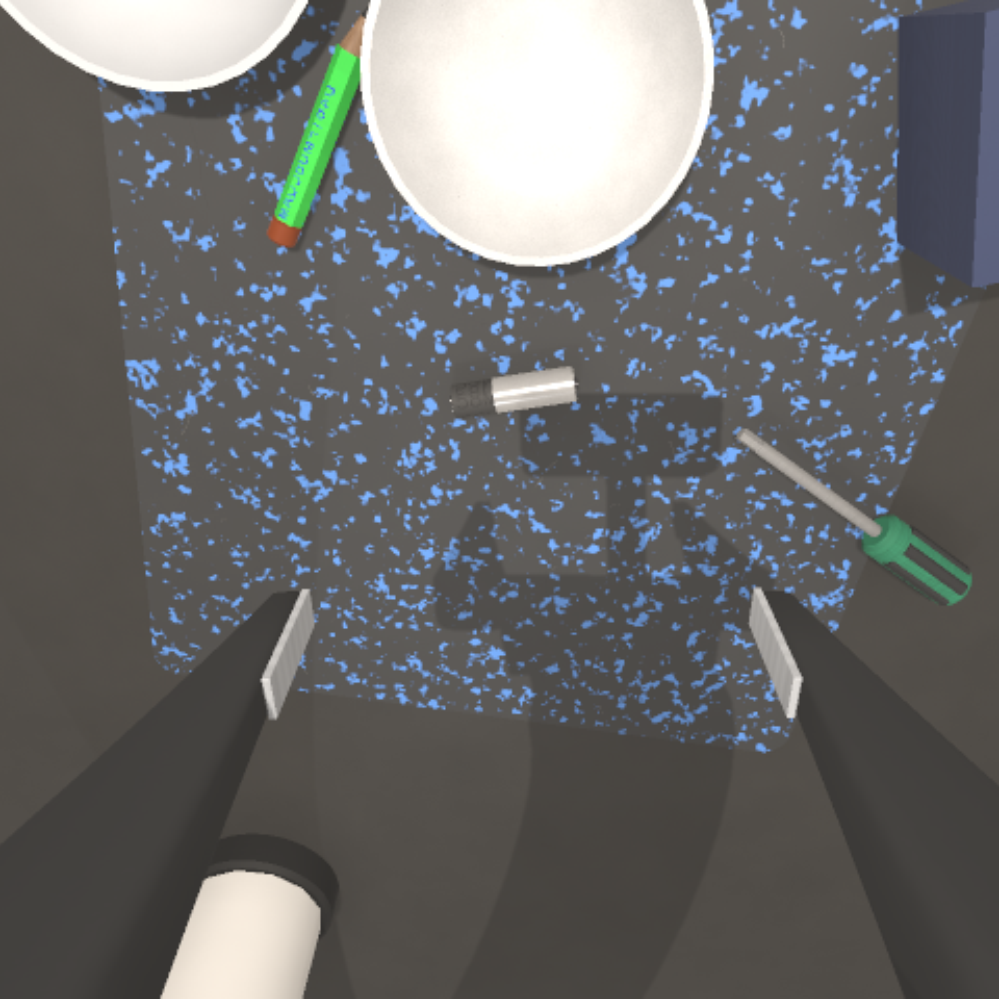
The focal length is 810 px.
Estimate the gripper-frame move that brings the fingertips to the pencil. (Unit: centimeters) left 7.4 centimeters; up 5.9 centimeters; forward 19.9 centimeters
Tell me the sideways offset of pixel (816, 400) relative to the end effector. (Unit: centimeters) right 11.9 centimeters
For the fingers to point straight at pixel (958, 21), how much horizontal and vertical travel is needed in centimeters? right 12.1 centimeters; up 9.1 centimeters
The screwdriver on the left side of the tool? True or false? false
